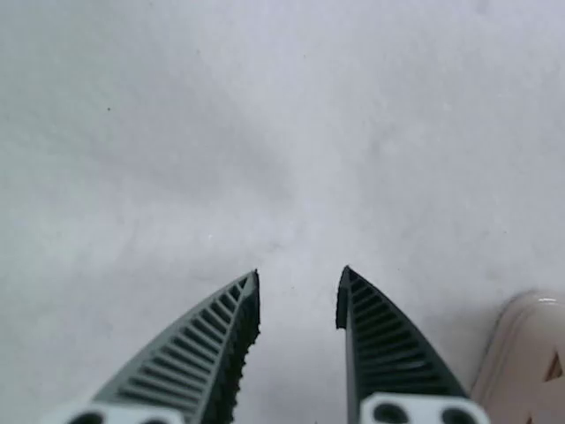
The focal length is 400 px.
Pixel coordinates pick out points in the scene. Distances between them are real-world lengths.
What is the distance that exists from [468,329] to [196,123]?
0.442ft

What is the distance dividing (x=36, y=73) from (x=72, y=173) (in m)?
0.034

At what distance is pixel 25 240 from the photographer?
0.144m

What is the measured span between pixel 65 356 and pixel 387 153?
144mm

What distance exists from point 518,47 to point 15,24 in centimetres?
17.2

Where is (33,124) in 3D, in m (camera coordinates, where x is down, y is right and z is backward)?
(-0.028, -0.081, -0.137)

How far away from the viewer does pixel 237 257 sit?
15.1cm

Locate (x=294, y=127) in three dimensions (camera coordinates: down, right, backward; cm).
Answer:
(-2.8, 0.7, -14.3)

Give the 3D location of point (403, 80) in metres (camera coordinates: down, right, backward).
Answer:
(-0.045, 0.046, -0.143)

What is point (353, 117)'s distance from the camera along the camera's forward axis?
144mm

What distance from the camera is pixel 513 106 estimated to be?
0.483 ft

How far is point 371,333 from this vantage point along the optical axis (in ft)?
0.337

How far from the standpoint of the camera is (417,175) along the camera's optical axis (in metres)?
0.150

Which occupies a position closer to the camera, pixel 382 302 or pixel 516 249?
pixel 382 302

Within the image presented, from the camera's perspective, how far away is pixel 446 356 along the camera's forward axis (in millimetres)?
167

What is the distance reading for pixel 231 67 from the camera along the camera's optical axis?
138mm

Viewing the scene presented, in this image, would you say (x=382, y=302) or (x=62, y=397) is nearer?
(x=382, y=302)

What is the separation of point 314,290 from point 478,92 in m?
0.094

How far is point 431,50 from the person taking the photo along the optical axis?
0.142 metres

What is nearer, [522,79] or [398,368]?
[398,368]

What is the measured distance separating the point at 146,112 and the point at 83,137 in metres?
0.023
